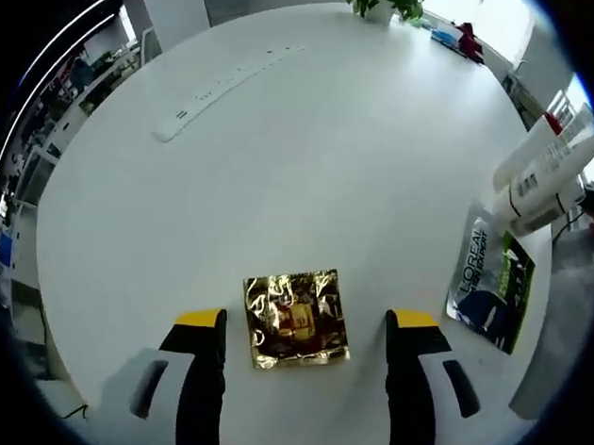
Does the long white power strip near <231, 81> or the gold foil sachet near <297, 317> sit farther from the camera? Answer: My answer is the long white power strip.
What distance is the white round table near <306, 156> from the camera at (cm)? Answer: It's 16.1 centimetres away.
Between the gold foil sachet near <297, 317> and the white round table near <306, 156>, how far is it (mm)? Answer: approx 124 millimetres
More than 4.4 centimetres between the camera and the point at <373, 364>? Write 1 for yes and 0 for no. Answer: 1
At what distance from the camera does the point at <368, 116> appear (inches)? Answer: Somewhere near 7.1 inches.
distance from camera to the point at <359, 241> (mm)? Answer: 134 millimetres.
